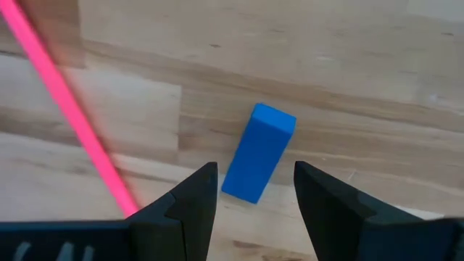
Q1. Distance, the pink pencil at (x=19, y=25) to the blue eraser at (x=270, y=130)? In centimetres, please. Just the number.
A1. 12.3

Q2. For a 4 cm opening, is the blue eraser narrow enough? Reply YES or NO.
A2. YES

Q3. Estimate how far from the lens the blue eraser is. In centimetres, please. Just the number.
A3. 10.8

